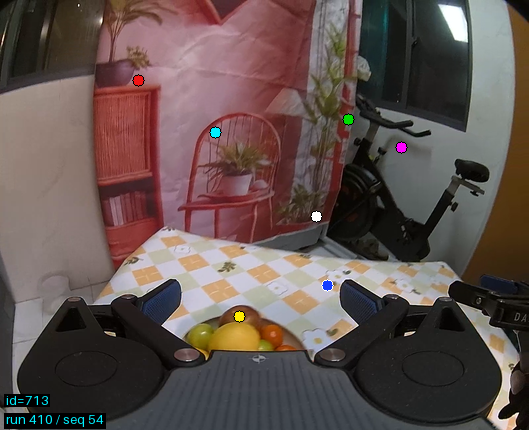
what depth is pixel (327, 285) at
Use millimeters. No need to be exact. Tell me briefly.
The camera depth at pixel (327, 285) is 517 millimetres.
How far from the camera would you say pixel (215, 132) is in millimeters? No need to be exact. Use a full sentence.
From the viewpoint of this photo, pixel (215, 132) is 833 millimetres away.
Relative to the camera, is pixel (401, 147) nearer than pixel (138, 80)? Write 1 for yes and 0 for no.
0
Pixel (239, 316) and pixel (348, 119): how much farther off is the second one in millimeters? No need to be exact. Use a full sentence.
Seen from the camera, pixel (348, 119) lies further off than pixel (239, 316) by about 894 millimetres.
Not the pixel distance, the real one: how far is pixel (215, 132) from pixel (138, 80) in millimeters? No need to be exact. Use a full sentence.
Taking depth into account, pixel (215, 132) and pixel (138, 80) are 338 millimetres apart.
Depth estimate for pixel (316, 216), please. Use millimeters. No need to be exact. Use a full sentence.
From the viewpoint of this photo, pixel (316, 216) is 1408 millimetres away.
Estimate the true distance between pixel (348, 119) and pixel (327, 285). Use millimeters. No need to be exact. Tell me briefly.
Straight-line distance, pixel (348, 119) to pixel (327, 285): 1067 millimetres.
